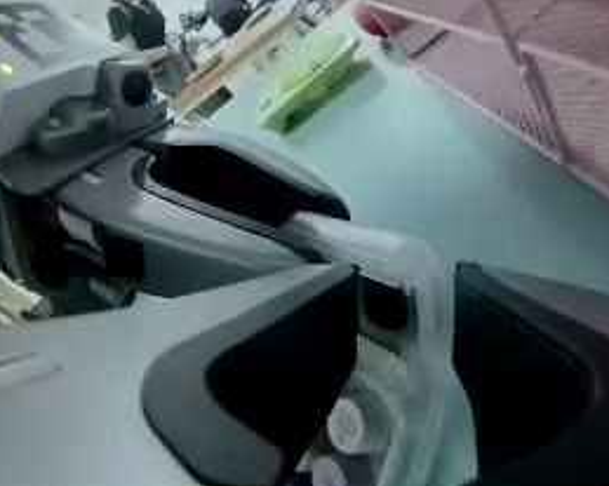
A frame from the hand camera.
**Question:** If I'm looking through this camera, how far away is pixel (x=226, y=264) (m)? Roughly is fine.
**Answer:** Pixel (x=226, y=264) sits about 0.13 m away.

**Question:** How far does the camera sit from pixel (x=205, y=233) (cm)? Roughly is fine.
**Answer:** Depth: 14 cm.

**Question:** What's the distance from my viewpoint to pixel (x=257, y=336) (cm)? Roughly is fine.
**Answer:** Maybe 8 cm.

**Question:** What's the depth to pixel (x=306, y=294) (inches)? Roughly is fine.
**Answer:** Estimated at 4 in.

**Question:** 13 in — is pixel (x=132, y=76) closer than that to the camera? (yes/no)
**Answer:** yes

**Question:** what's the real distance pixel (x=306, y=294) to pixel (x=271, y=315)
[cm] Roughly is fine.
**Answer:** Looks like 1 cm.

